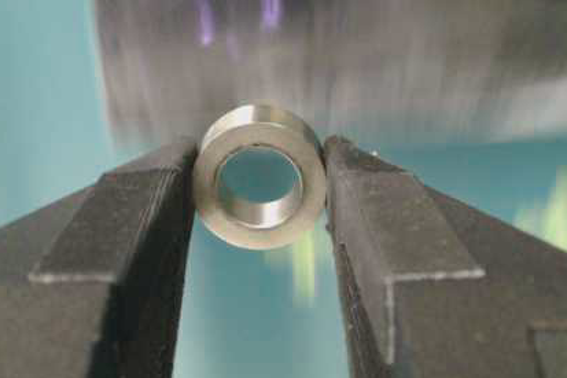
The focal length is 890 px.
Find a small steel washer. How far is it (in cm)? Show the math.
Location: (258, 231)
Edges: (260, 105), (260, 249)
Apparent span = 249 - 105 = 144 px
Physical span ≈ 2.6 cm
Distance = focal length * physical span / apparent span = 890 * 2.6 / 144 = 16.1 cm
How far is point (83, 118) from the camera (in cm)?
25.3
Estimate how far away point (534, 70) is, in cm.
21.8
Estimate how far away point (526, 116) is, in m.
0.220
